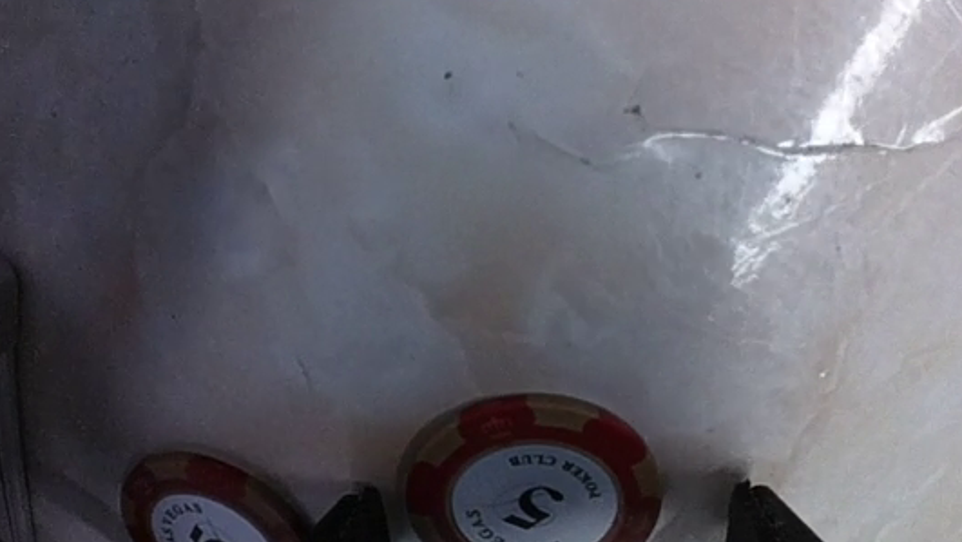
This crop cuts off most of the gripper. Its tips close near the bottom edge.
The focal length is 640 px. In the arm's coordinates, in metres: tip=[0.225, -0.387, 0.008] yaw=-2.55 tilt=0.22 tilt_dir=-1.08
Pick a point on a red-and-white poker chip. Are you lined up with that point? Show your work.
Red-and-white poker chip: pixel (531, 490)
Going straight down, the gripper lands at: (554, 522)
Gap right in the picture ≈ -0.004 m
Gap up in the picture ≈ 0.007 m
Picture right, in the arm's axes = (cos(yaw), sin(yaw)) = (cos(-2.55), sin(-2.55)) = (-0.830, -0.558)
Picture up, in the arm's axes = (-sin(yaw), cos(yaw)) = (0.558, -0.830)
Move = gap right × picture right + gap up × picture up = -0.004 × (-0.830, -0.558) + 0.007 × (0.558, -0.830) = (0.007, -0.004) m
New position = tip + move = (0.225, -0.387) + (0.007, -0.004) = (0.232, -0.391) m
Distance to move = √(0.007² + (-0.004)²) = 0.008 m
Lined up (within 0.02 m)? 0.008 < 0.02, so yes
